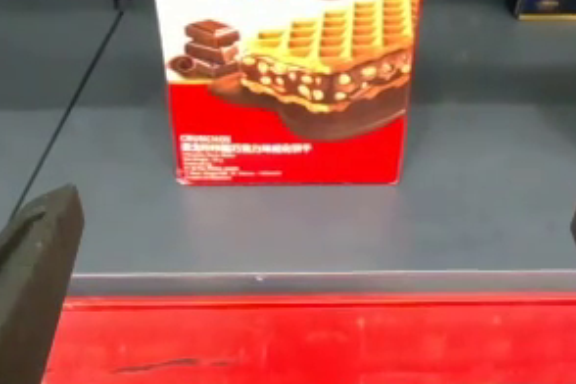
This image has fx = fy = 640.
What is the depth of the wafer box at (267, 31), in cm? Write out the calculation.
True span ≈ 9.6 cm
Endpoints: (159, 31), (418, 31)
Apparent span = 418 − 159 = 259 px
Depth = focal length × true span / apparent span = 640 × 9.6 / 259 = 23.7 cm
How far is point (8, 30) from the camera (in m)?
0.433
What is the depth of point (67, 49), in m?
0.403
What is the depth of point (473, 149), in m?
0.298
